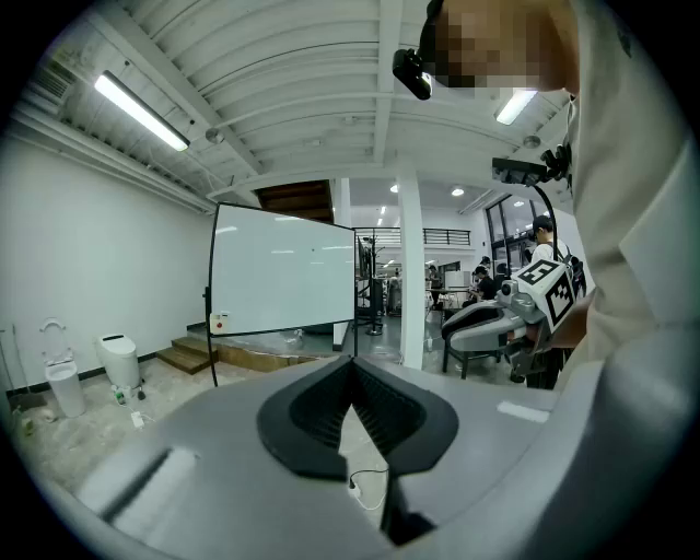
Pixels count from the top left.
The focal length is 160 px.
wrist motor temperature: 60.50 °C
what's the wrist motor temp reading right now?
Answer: 60.50 °C
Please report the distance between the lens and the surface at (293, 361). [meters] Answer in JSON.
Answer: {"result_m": 1.86}
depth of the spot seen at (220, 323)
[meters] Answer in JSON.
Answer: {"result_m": 0.82}
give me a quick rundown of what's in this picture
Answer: A fisheye view over dark gripper jaws shows a white-walled room with a whiteboard on a stand, two toilets on the left, wooden steps, a person close by on the right and more people in the background.
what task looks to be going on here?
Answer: Someone seems to be operating or demonstrating with hand-held grippers, but nothing is being gripped in this view.
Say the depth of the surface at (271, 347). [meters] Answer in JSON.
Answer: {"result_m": 2.10}
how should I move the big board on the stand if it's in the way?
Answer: Hold it by the frame or stand and move it slowly, keeping it upright so it doesn't tip.
